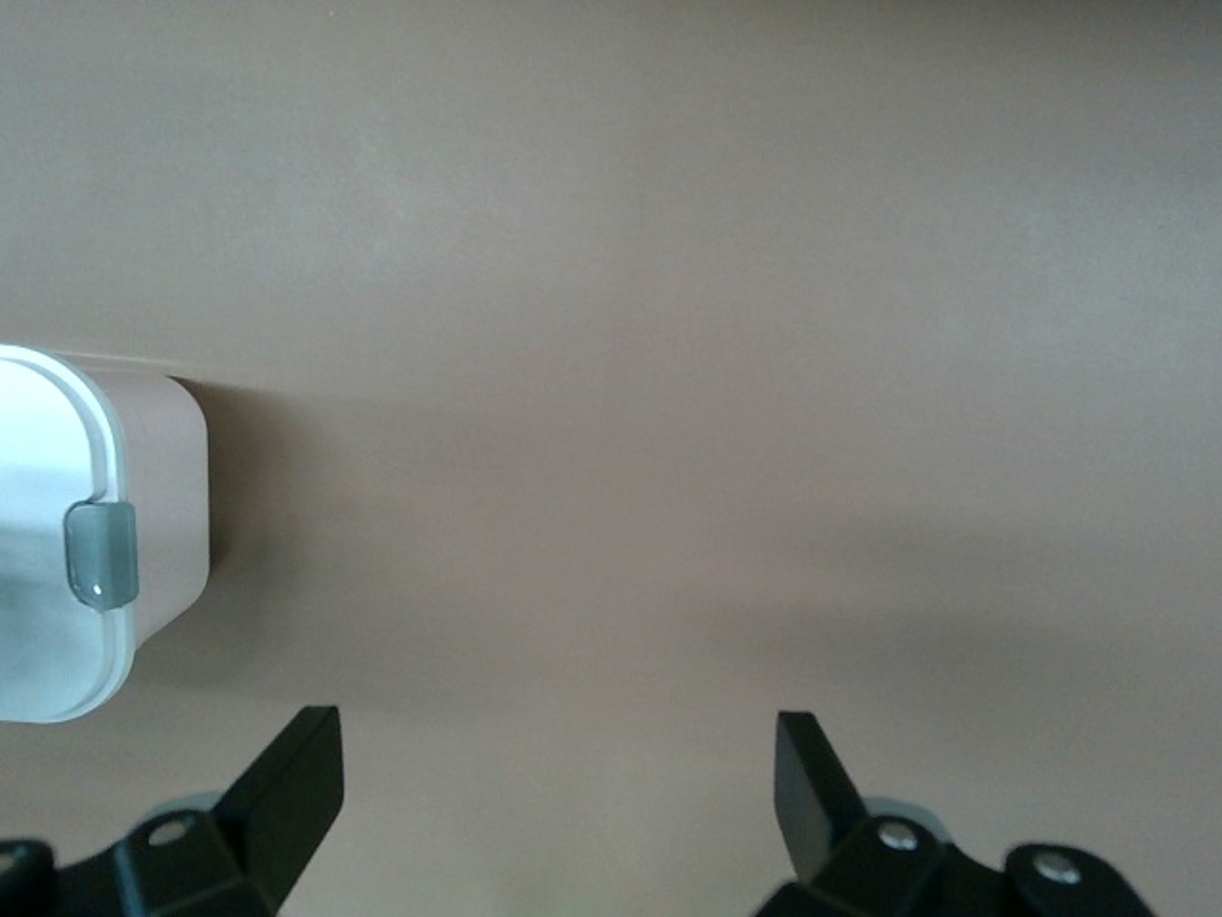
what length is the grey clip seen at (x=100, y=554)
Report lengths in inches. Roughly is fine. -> 3 inches
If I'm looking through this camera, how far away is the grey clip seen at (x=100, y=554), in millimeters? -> 433 millimeters
